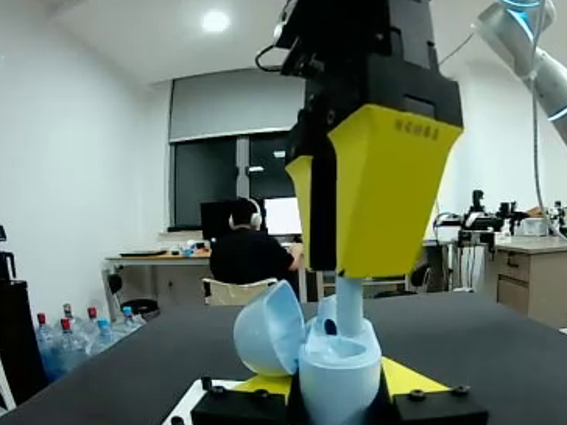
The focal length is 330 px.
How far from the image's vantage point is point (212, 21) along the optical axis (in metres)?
2.16

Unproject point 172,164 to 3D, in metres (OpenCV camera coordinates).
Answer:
(-1.154, -0.502, 3.227)

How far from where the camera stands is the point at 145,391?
295 millimetres

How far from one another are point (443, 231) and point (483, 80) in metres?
1.63

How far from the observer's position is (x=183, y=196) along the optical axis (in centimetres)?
320.2

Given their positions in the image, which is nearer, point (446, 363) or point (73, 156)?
point (446, 363)

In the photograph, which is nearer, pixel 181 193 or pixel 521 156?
pixel 521 156

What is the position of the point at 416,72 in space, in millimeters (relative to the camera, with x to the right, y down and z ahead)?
(28, -32, 63)

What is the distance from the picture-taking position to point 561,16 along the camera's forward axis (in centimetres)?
143.4

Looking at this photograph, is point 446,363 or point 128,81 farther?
point 128,81

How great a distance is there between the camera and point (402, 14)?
0.07m

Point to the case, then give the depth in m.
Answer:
[338, 394], 0.074 m

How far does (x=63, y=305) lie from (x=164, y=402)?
1956 mm

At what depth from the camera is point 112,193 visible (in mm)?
2588

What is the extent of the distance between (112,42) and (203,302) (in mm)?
2381

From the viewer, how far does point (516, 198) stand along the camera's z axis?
244.9cm

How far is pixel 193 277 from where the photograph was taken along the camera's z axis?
9.252ft

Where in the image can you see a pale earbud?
(349, 305)

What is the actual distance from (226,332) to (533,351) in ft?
1.48
